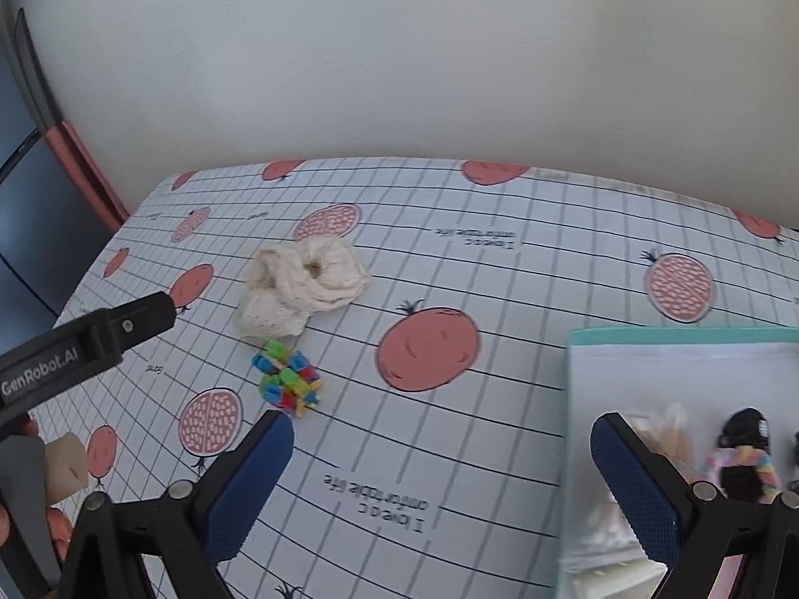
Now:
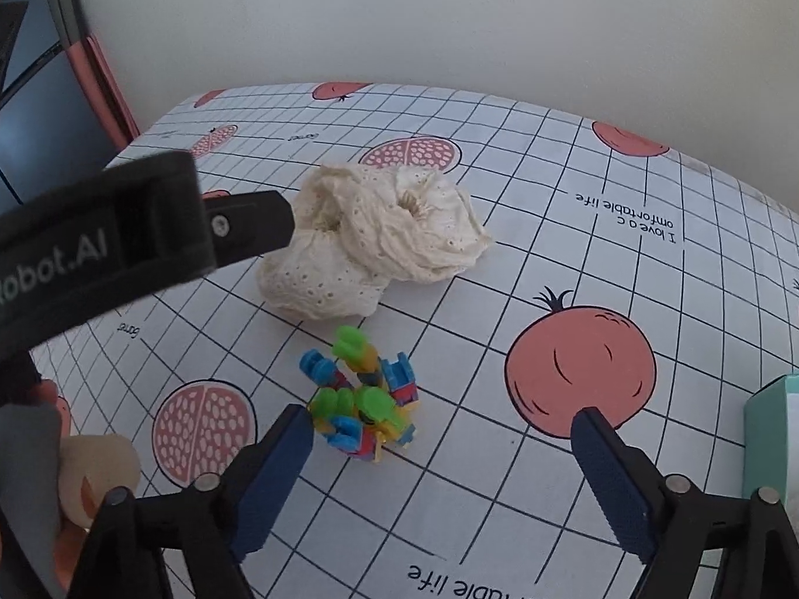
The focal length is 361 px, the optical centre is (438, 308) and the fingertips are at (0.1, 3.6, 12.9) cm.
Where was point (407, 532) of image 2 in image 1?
[322, 455]
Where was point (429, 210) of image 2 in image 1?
[327, 265]
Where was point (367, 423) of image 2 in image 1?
[289, 386]
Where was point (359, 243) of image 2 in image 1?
[283, 294]
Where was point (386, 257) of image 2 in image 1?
[299, 299]
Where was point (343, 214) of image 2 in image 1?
[274, 277]
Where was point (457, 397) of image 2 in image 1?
[348, 374]
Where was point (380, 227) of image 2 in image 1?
[292, 283]
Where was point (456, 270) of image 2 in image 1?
[348, 299]
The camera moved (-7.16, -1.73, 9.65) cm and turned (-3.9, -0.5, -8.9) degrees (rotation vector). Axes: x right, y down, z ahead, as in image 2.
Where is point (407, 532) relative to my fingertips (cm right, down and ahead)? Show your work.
In image 1: (322, 455)
Lens distortion: too large to triangulate
Estimated depth: about 11.5 cm
Right of the camera: about -1.2 cm
Down from the camera: about 8.3 cm
From the fingertips = (right, down, depth) - fingertips = (-1.2, 8.3, 11.5) - (0.1, 3.6, 12.9) = (-1.3, 4.7, -1.4) cm
Between the fingers? no
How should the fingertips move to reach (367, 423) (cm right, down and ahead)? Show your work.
In image 1: (289, 386)
Lens distortion: small
With the camera's turn undone = (289, 386) rotated by (3.9, 0.5, 8.9) degrees = (286, 337)
Shift in y = 337 - 423 = -86 px
Pixels from centre = 337 - 308 = 29 px
Depth = (focal length * move down - pixels from centre * move ahead) / shift = (361 * (-1.73) - 29 * 9.65) / (-86) = (-624.53 - 279.85) / (-86) = -904.38 / (-86) = 10.5 cm
Right of the camera: about -2.2 cm
Down from the camera: about 3.5 cm
From the fingertips = (right, down, depth) - fingertips = (-2.2, 3.5, 10.5) - (0.1, 3.6, 12.9) = (-2.3, -0.1, -2.4) cm
Between the fingers? maybe
